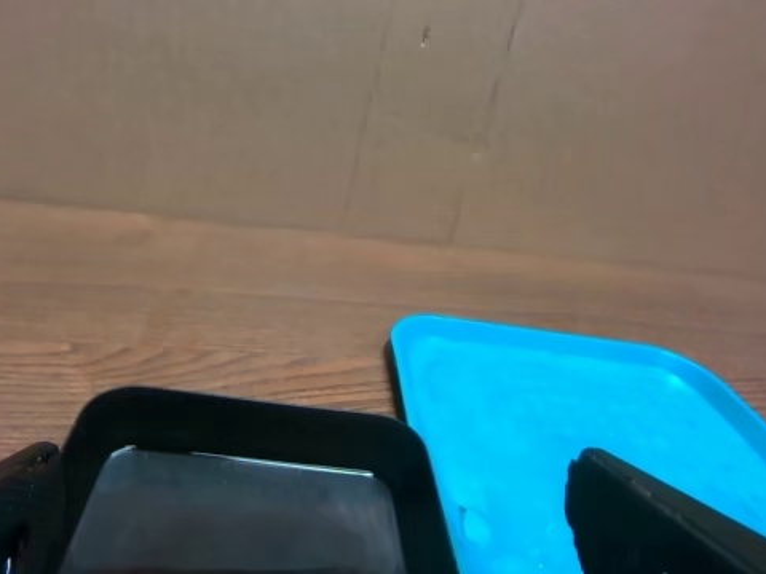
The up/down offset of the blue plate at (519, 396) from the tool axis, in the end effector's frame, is 18.3 cm down.
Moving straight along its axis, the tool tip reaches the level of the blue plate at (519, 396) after 25.8 cm.
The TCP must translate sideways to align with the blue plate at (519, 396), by 15.9 cm right.
